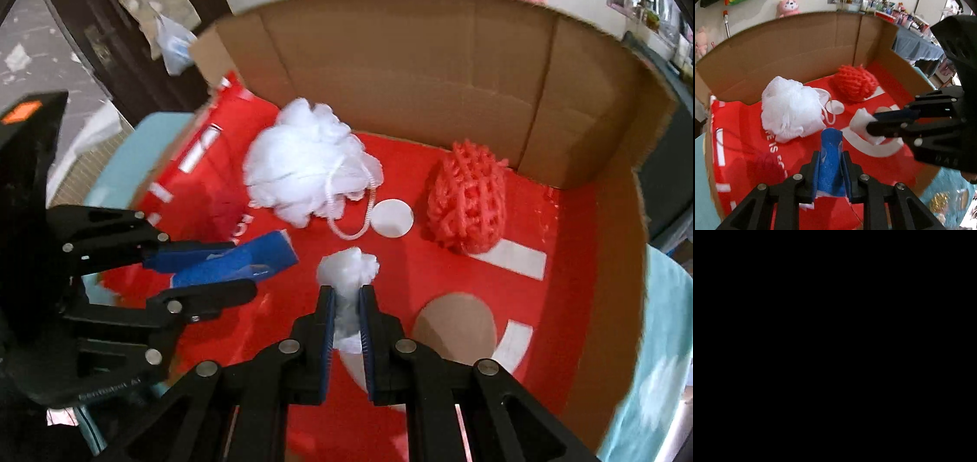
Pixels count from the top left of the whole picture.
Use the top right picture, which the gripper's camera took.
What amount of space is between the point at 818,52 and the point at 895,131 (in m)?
0.17

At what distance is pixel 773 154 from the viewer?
0.493 feet

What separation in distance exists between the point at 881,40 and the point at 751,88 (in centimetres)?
28.0

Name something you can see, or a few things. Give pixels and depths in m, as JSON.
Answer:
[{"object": "side table", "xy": [920, 46], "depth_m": 0.626}]

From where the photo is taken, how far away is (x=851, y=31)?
17.9cm

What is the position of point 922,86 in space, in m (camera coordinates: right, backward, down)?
(0.166, -0.183, -0.058)

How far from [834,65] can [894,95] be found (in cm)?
14.3

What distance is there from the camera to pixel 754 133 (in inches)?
6.39

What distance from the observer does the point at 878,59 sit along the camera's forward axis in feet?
0.84

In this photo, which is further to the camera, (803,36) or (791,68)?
(791,68)

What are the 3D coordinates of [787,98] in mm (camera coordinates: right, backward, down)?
(-54, -128, -19)

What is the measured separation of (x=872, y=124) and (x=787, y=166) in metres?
0.12

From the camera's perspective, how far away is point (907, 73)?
20.6 cm

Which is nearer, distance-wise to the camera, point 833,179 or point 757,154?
point 833,179

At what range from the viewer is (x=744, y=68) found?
13.4 cm

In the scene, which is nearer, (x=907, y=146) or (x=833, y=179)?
(x=833, y=179)

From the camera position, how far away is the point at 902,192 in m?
0.06

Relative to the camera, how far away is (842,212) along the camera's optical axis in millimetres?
118
